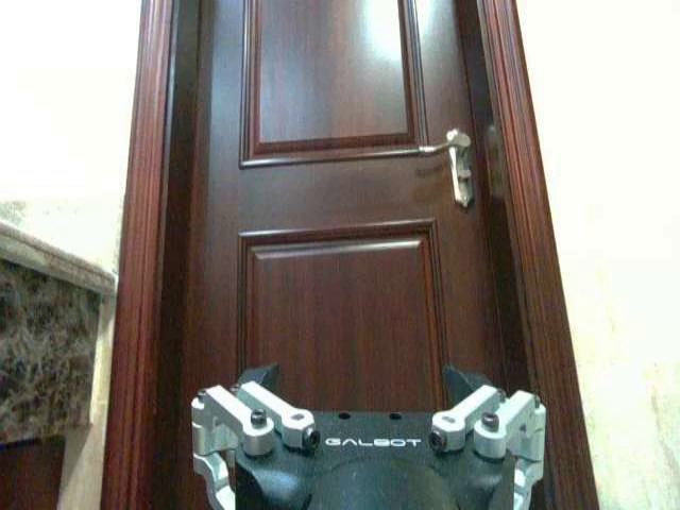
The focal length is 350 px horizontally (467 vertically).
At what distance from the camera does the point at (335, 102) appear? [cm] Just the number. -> 86.5
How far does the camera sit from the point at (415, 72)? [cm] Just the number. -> 87.8
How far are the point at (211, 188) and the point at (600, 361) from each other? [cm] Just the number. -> 84.8
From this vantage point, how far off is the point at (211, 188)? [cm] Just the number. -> 81.3
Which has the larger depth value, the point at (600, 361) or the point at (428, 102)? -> point at (428, 102)
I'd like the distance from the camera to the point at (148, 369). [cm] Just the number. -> 61.7
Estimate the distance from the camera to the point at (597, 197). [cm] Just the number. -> 69.7
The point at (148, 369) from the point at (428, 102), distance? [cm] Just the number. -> 75.5
